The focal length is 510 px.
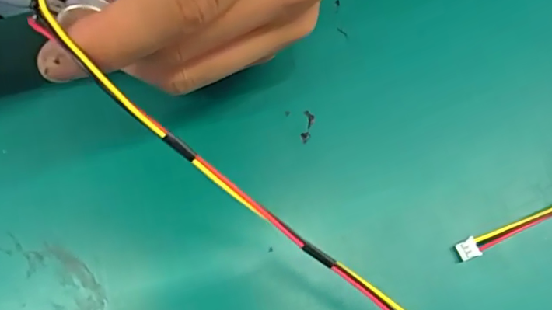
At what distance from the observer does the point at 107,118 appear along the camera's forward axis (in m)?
0.220

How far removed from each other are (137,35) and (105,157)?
0.336 ft

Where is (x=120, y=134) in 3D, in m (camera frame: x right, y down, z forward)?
(-0.068, -0.009, 0.222)

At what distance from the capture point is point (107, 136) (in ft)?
0.727

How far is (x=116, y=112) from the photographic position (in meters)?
0.220

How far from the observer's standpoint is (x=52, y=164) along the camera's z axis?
21.7cm

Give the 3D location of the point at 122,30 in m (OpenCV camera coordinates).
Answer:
(-0.040, -0.032, 0.133)

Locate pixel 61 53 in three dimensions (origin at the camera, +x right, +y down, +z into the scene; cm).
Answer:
(-5.7, -2.7, 13.4)

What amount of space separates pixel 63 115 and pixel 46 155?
0.062 ft

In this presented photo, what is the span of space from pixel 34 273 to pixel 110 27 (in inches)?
4.08

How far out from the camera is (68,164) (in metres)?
0.219

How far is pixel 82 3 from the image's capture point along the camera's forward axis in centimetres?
14.2

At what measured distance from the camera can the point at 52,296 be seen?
0.600ft

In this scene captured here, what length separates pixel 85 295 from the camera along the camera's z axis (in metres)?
0.184

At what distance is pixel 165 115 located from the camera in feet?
0.727

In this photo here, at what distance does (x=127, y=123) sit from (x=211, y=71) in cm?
7.0
